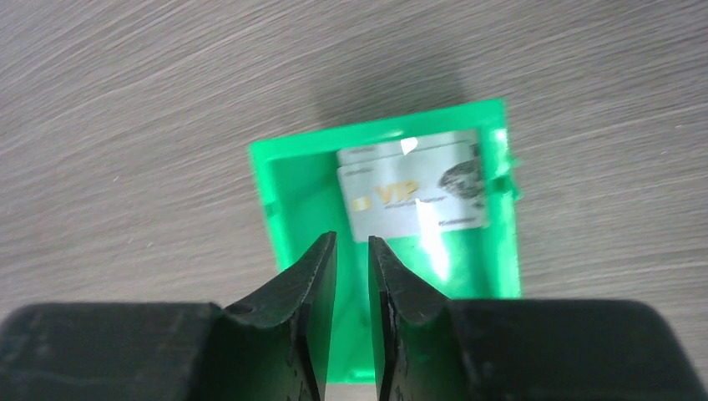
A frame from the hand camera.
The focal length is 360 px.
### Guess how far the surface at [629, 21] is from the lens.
18.8 centimetres

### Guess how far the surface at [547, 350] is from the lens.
3.1 centimetres

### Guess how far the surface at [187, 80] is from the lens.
27.0 centimetres

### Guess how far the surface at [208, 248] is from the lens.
30.6 centimetres

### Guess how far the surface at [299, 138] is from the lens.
17.2 centimetres

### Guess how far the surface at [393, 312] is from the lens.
7.5 centimetres

